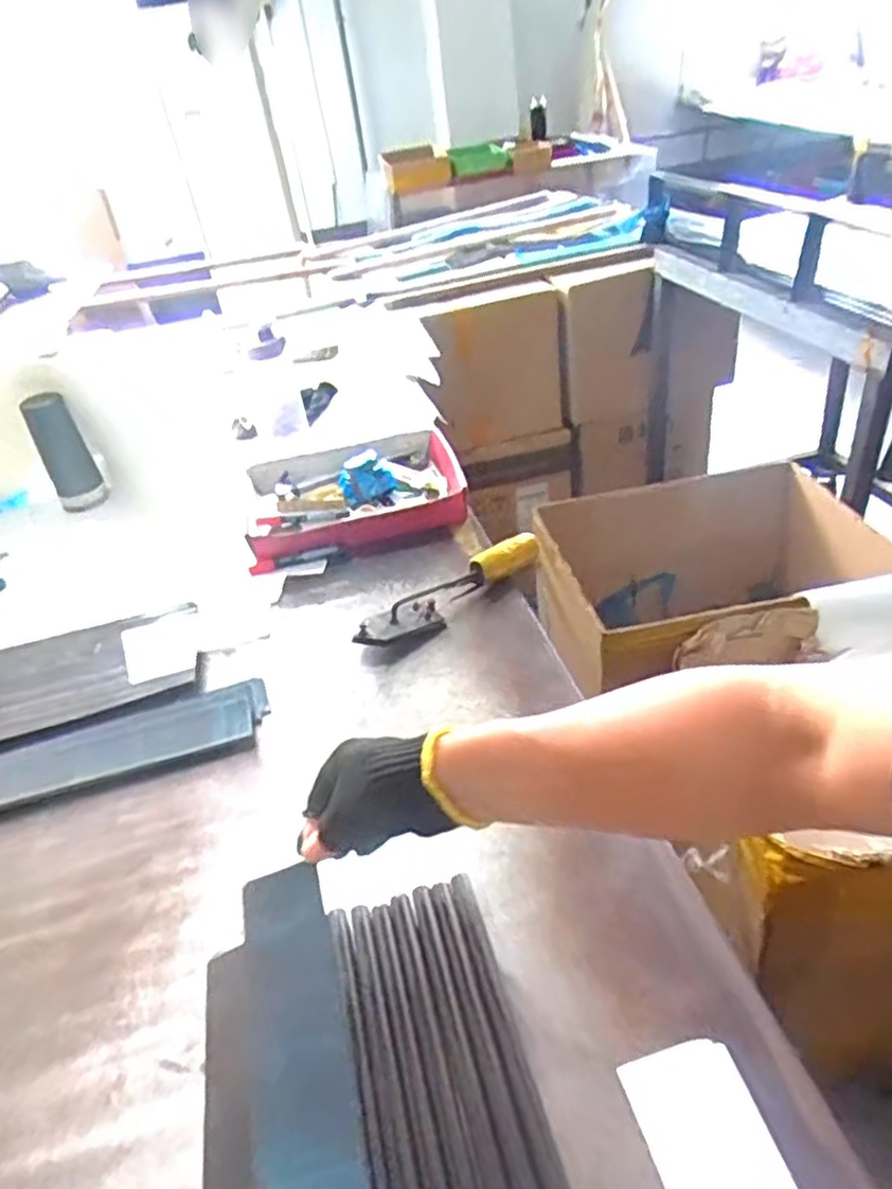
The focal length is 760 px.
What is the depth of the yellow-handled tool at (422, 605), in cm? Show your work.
Edges: (354, 643), (535, 536)
Physical size across the view ≈ 25.3 cm
Size in pixels = √((535 − 354)² + (643 − 536)²) = 210 px
Depth = focal length × physical size / size in pixels = 760 × 25.3 / 210 = 91.6 cm
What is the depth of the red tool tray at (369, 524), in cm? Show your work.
Edges: (246, 525), (465, 475)
Physical size across the view ≈ 33.8 cm
Size in pixels = √((465 − 246)² + (525 − 475)²) = 225 px
Depth = focal length × physical size / size in pixels = 760 × 33.8 / 225 = 114.2 cm
